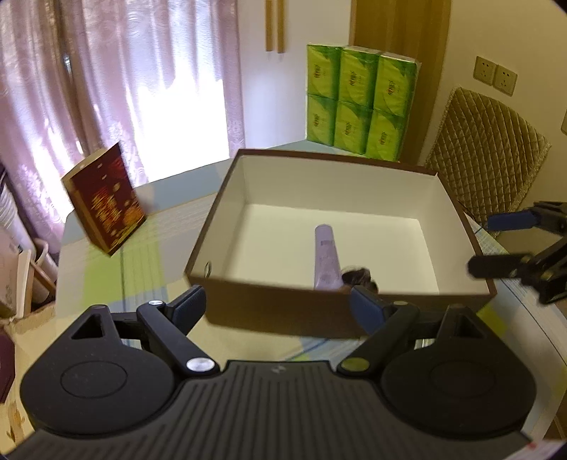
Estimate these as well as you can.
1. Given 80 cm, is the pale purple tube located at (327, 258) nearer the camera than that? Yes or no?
yes
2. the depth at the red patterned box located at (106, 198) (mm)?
roughly 341 mm
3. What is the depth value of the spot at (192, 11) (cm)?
roughly 87.7 cm
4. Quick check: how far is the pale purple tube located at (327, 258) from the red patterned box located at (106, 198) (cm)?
roughly 34.5 cm
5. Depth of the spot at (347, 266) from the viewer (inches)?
roughly 15.2 in
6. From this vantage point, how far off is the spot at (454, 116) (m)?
roughly 0.735 m
